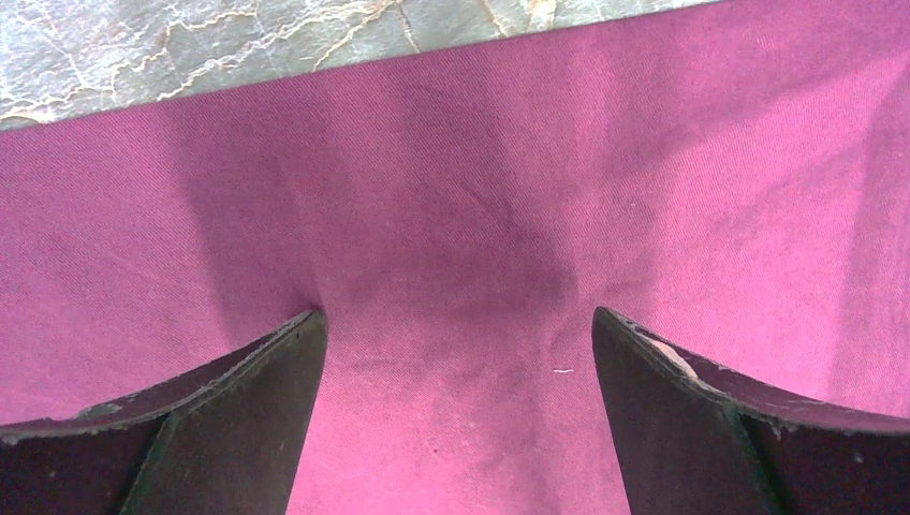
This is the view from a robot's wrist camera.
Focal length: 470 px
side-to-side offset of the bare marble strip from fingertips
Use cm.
left: 9.2
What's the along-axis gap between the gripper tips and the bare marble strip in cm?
3.5
